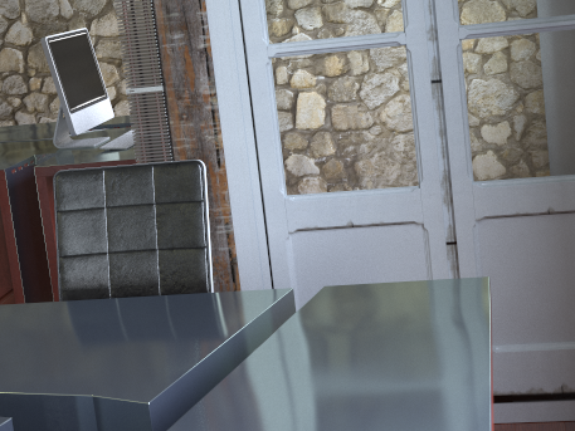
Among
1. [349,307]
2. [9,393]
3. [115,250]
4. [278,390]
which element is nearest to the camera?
[278,390]

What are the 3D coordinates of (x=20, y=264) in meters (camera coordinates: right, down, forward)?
(-1.06, 0.19, 4.46)

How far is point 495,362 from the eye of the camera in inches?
130

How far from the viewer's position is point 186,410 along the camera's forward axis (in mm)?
2179

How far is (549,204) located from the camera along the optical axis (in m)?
3.16

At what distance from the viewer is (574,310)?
324cm

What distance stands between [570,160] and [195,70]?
1.11m

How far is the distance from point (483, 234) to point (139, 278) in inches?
39.2

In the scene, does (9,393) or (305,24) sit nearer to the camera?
(9,393)

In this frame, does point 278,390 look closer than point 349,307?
Yes

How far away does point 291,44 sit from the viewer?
3.18 meters

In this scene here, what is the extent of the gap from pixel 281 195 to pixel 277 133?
18 centimetres

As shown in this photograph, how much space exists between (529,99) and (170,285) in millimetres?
1122

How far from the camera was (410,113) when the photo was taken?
3180 mm

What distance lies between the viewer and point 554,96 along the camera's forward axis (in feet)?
10.2

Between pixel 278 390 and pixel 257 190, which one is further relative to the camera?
pixel 257 190

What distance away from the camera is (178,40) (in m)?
3.22

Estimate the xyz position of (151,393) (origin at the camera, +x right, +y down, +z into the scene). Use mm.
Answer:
(-250, 328, 2093)

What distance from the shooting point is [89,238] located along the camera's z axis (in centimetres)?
305

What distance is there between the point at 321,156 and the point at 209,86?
39 cm

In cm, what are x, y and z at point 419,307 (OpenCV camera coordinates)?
(28, 19, 240)

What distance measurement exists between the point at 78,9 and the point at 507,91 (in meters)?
3.78

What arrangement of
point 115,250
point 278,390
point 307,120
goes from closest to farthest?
point 278,390
point 115,250
point 307,120
